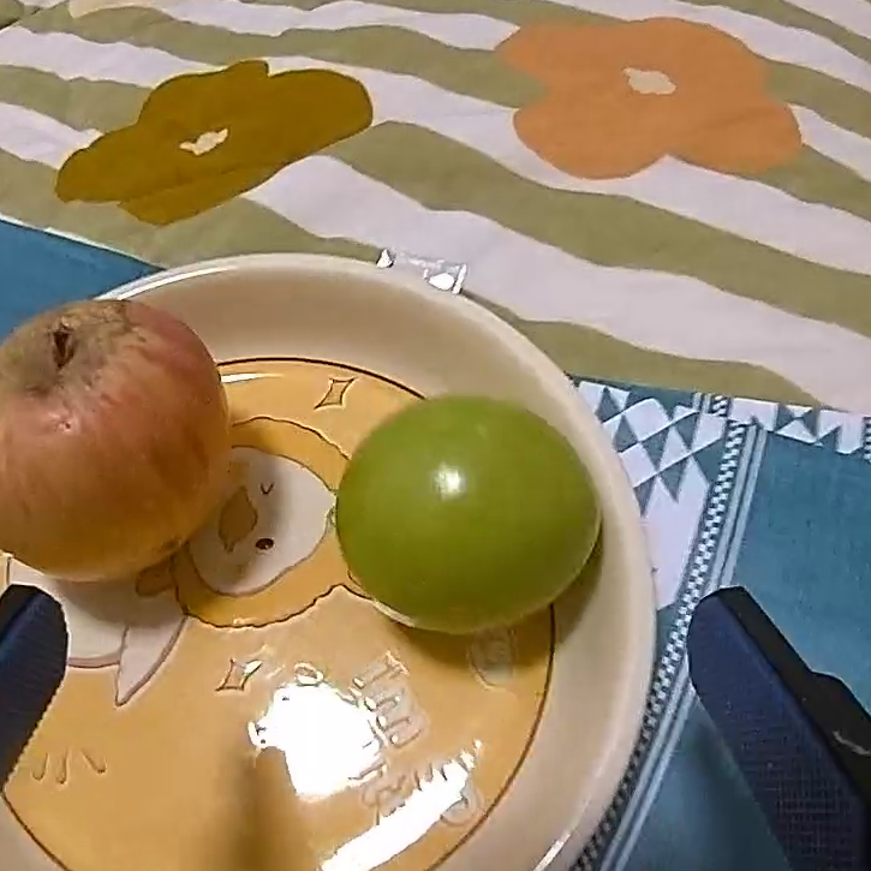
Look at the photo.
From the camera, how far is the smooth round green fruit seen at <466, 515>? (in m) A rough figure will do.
About 0.14 meters

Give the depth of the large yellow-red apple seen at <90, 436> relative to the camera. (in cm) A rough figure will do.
About 15 centimeters

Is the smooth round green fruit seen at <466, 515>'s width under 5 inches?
Yes

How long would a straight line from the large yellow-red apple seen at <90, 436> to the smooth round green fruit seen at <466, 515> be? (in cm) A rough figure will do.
About 8 centimeters

